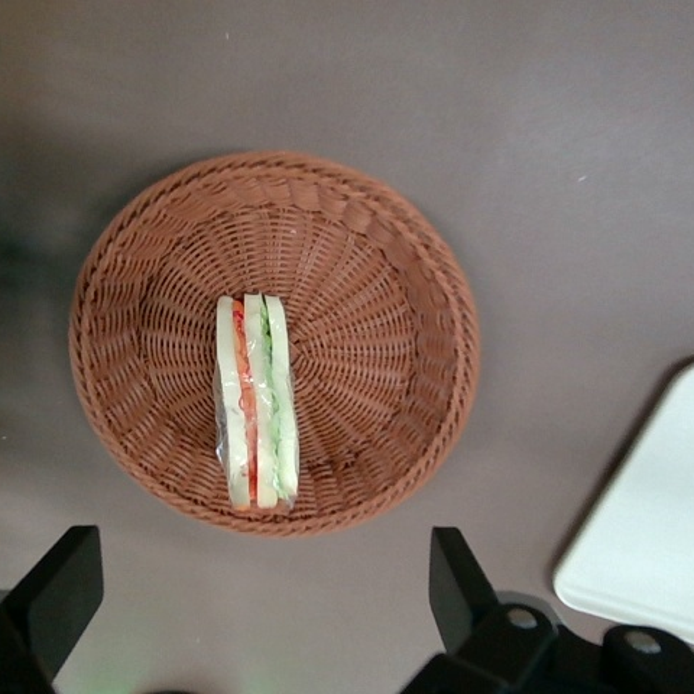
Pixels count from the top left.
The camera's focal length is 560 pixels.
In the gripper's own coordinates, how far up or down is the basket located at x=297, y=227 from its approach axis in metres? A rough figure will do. Just 0.10 m up.
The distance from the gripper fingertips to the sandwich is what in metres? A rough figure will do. 0.22 m in a straight line.
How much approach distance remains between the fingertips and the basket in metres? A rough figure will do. The basket: 0.27 m.
